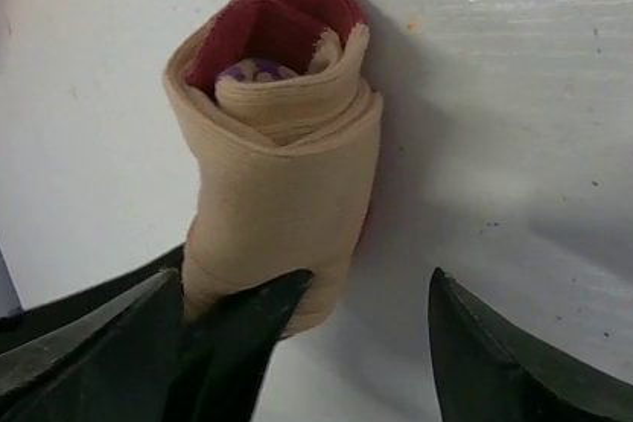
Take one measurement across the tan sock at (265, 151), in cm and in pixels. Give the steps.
Actual span ≈ 5.1 cm
Endpoints: (196, 158), (379, 141)
Apparent span = √((379 - 196)² + (158 - 141)²) = 184 px
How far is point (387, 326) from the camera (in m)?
0.222
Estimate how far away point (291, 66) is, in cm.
17.7
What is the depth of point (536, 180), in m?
0.157
